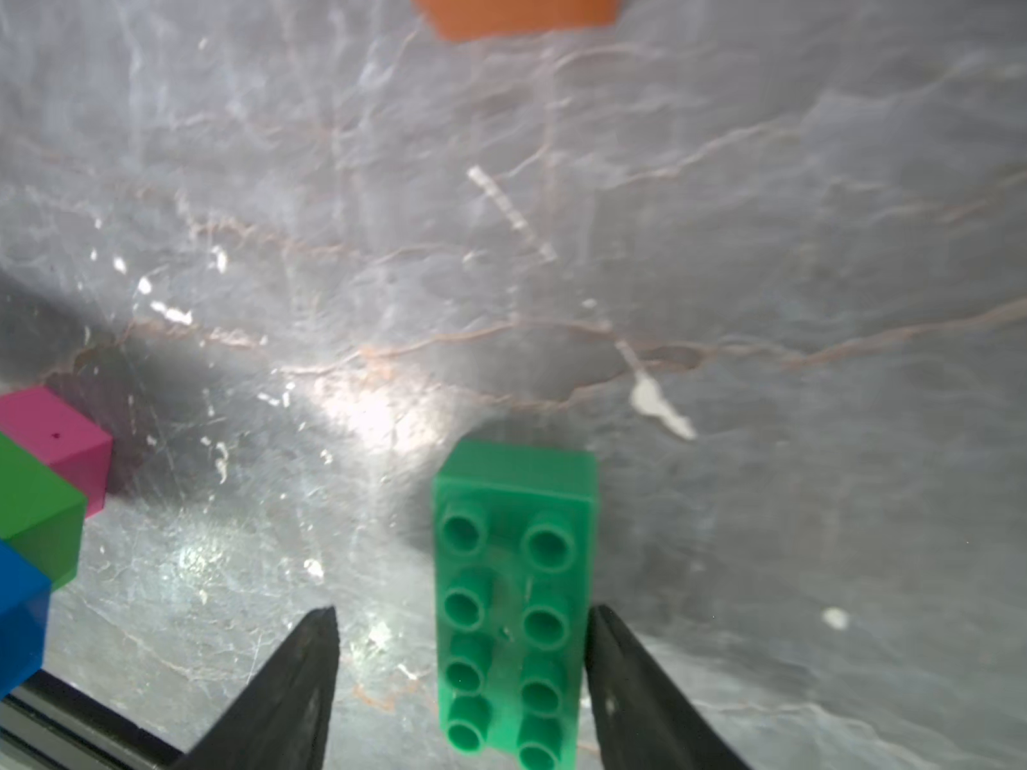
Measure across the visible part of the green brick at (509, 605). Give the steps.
Actual span ≈ 2.9 cm
Edge pixels: (436, 599), (586, 613)
Span in the image = √((586 − 436)² + (613 − 599)²) = 151 px
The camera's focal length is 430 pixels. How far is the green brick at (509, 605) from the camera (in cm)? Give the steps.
Depth = focal length × actual span / span in the image = 430 × 2.9 / 151 = 8.3 cm
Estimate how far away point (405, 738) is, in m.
0.136
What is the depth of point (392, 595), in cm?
12.2
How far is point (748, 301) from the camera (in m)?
0.079
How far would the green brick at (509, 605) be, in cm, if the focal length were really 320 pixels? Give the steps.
Depth = focal length × actual span / span in the image = 320 × 2.9 / 151 = 6.1 cm
